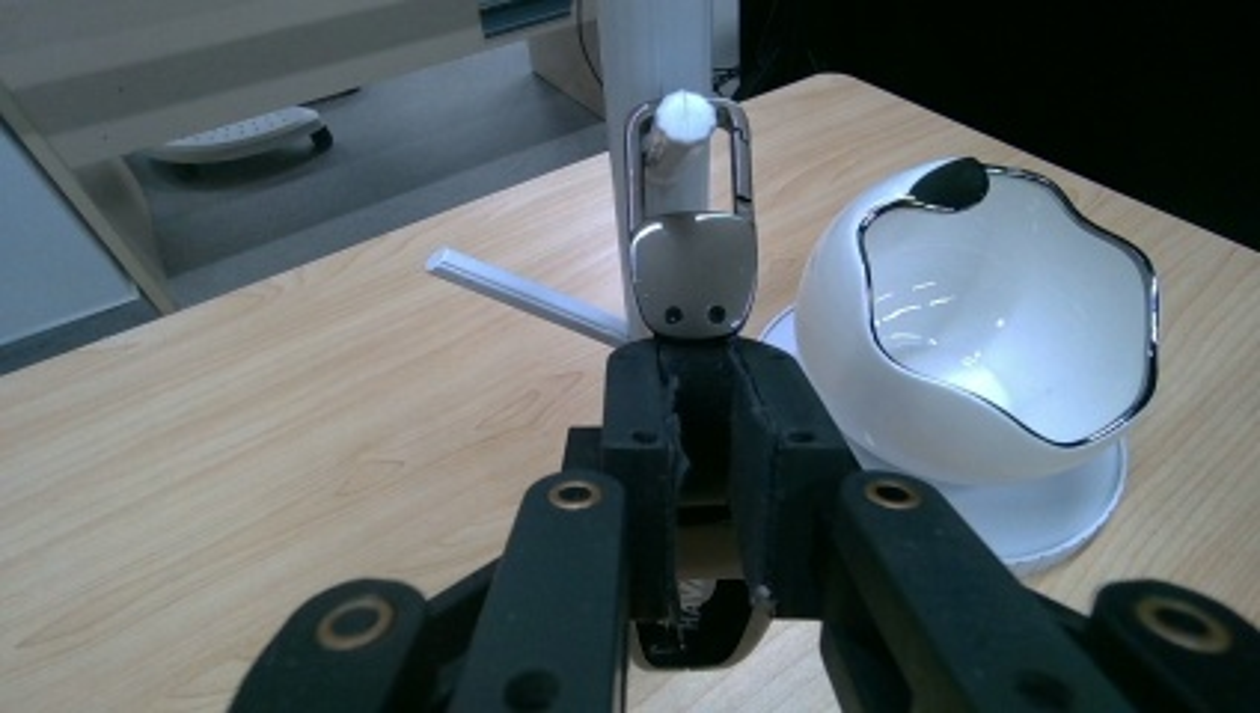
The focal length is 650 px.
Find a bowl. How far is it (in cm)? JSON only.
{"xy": [997, 319], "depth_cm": 30.2}
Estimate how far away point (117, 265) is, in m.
1.182
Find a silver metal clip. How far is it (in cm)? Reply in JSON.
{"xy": [687, 274], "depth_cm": 10.0}
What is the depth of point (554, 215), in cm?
44.2
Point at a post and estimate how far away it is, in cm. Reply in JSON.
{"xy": [655, 46], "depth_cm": 8.6}
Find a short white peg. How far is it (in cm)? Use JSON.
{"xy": [682, 117], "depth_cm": 8.5}
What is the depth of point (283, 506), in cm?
29.1
